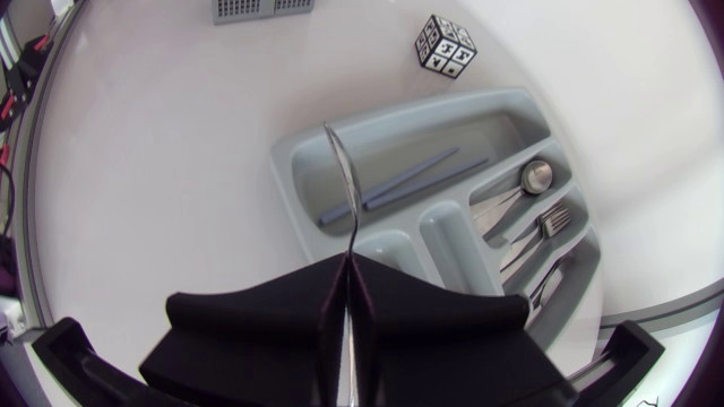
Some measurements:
- Which is the more faraway one, the spoon at pixel (532,175) or the surface at (465,267)? Tell me briefly.
- The spoon at pixel (532,175) lies farther out.
- Of the two, the surface at (266,245) and the surface at (257,57), which is closest to the camera? Tell me briefly.
- The surface at (266,245), I think.
- What's the range from the camera to the surface at (198,249) in mm? Roughly is fine. Tell me briefly.
- 168 mm or so.
- What is the depth value of the surface at (167,294) in mm? Roughly is fine. Tell me briefly.
- It's about 147 mm away.
- At what distance from the camera does the surface at (394,249) appear in mm? Roughly is fine. Tell me briefly.
- 188 mm.
- Work out how far the surface at (303,197) is from the camera's viewpoint. (Unit: mm) Roughly is fine. Tell me briefly.
- Somewhere near 203 mm.
- What's the spatial distance between the spoon at pixel (532,175) and the surface at (167,294) in mm? Roughly is fine. Tell me briefly.
- It's about 411 mm.
